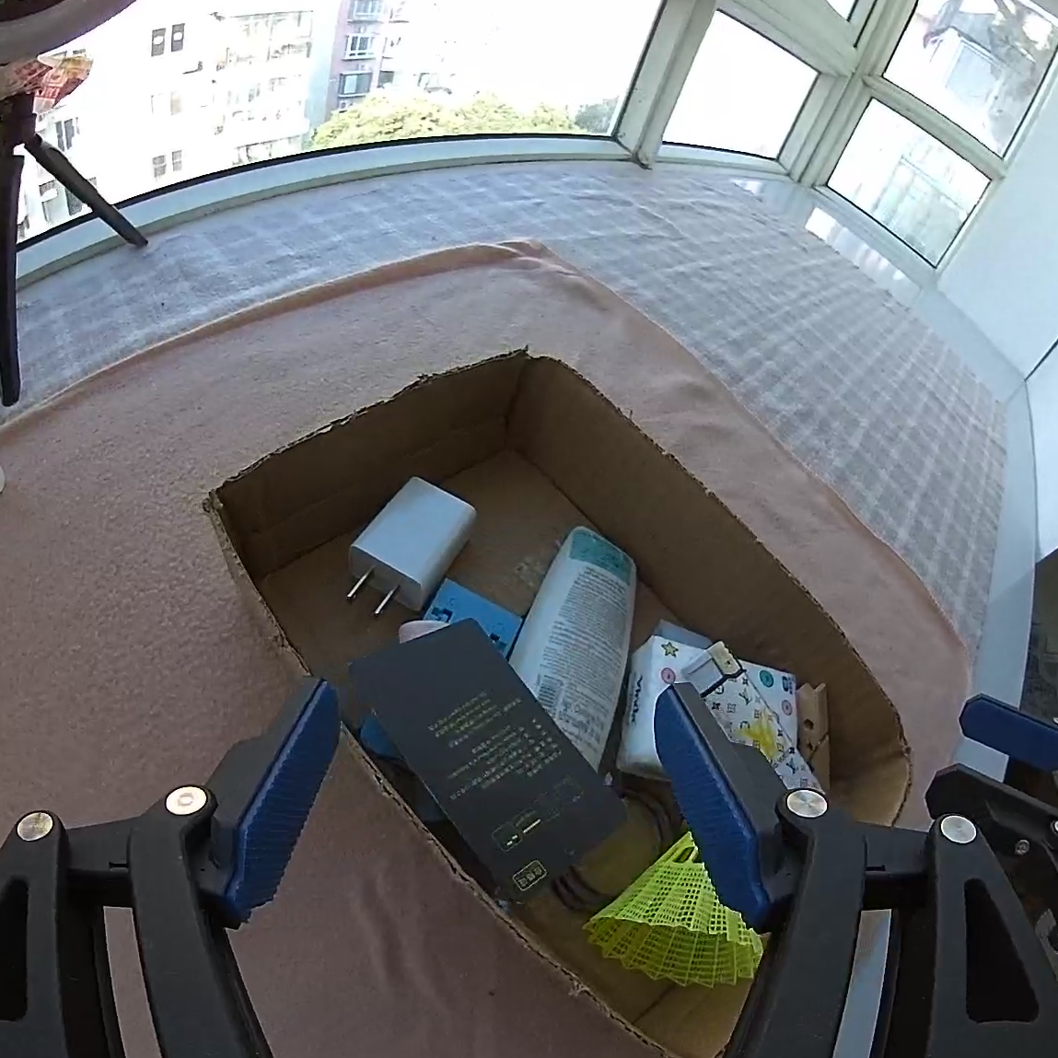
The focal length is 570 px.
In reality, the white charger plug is thirty-seven millimetres wide.
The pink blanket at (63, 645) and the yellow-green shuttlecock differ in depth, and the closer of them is the yellow-green shuttlecock.
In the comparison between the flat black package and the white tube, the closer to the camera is the flat black package.
